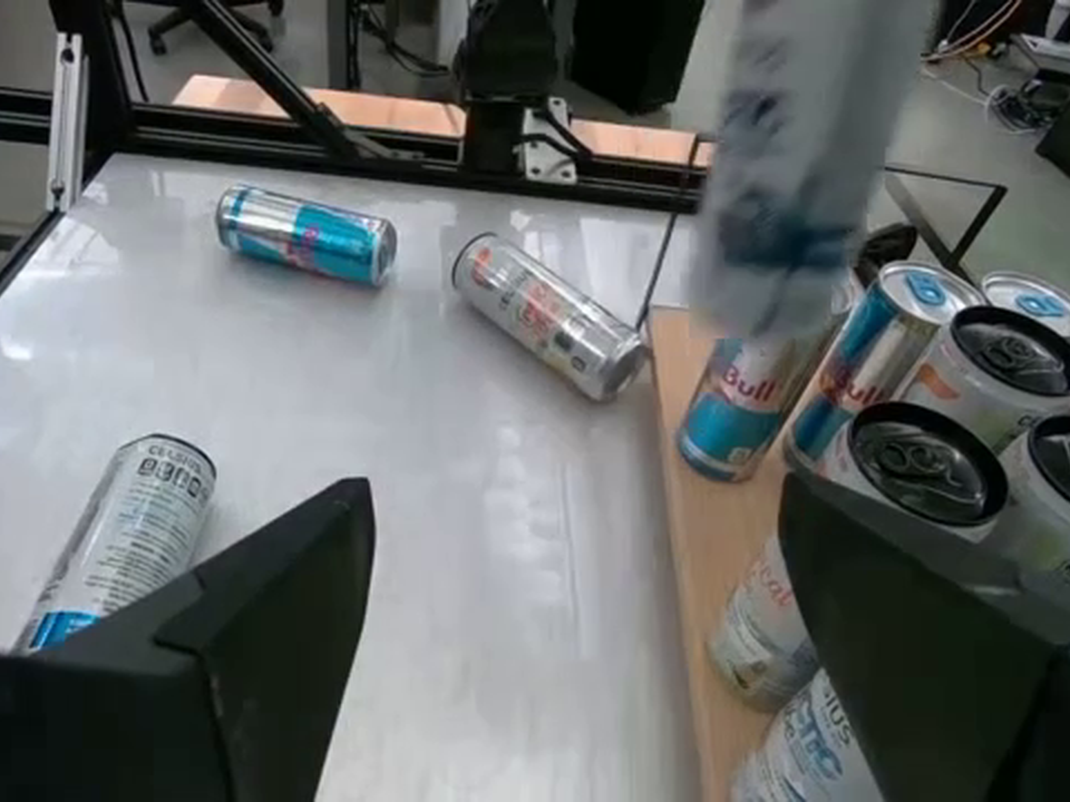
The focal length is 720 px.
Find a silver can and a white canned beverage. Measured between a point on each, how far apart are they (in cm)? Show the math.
Silver can: pixel (315, 237), depth ≈ 55.6 cm
White canned beverage: pixel (997, 377), depth ≈ 28.4 cm
Offset in the image plane ≈ 36.3 cm
Depth offset = 55.6 - 28.4 = 27.2 cm
Distance = sqrt(offset in the image plane^2 + depth offset^2) = sqrt(36.3^2 + 27.2^2) = 45.4 cm
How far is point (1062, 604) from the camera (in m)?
0.066
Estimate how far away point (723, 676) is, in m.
0.337
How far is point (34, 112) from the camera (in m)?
0.693
